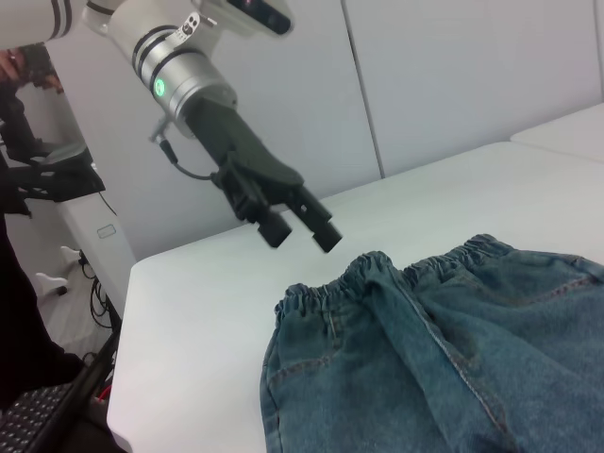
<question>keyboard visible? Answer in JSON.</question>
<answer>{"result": true}</answer>
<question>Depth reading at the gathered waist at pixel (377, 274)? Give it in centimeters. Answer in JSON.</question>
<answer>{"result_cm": 48.2}</answer>
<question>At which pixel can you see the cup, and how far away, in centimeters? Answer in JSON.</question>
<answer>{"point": null, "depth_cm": null}</answer>
